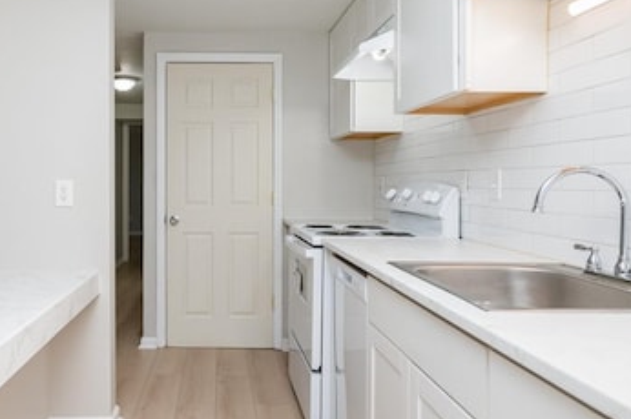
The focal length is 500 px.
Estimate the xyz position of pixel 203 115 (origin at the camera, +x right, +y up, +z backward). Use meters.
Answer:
(-0.84, 0.70, -3.58)

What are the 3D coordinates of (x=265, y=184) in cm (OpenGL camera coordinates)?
(-39, 19, -372)

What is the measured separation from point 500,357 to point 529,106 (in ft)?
4.08

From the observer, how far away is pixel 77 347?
89.5 inches

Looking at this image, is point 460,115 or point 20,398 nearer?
point 20,398

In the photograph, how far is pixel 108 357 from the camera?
2317 mm

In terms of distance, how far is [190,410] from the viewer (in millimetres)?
2654

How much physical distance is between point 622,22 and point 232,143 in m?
2.55

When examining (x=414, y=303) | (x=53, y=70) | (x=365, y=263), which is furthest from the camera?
(x=53, y=70)

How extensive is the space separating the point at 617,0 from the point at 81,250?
86.8 inches

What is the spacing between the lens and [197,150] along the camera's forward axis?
3.59 meters

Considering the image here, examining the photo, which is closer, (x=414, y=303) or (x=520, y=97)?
(x=414, y=303)

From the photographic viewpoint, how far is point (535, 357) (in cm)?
89

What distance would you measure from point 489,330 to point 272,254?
280 cm

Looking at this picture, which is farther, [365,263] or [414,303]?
[365,263]

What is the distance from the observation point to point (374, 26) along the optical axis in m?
2.66

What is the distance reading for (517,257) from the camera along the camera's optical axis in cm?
191

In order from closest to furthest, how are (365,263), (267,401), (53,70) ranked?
1. (365,263)
2. (53,70)
3. (267,401)

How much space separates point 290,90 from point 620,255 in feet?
8.54

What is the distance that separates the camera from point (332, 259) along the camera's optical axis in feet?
7.62

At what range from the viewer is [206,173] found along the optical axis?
3613 mm

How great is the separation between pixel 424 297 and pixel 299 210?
8.29 feet

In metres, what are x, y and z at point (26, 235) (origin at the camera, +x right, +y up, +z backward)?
(-1.37, -0.13, -2.17)
